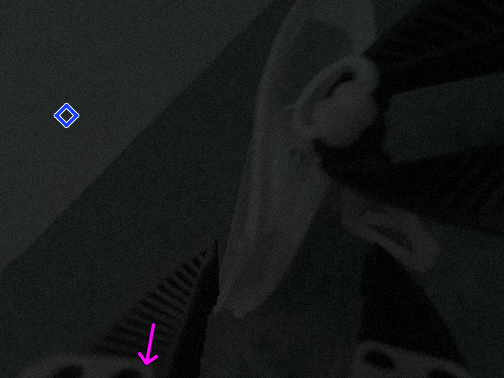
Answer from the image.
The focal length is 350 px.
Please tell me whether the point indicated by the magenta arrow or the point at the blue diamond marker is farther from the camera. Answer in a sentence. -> Between the point at the blue diamond marker and the point indicated by the magenta arrow, the one that lies farther from the camera is the point at the blue diamond marker.
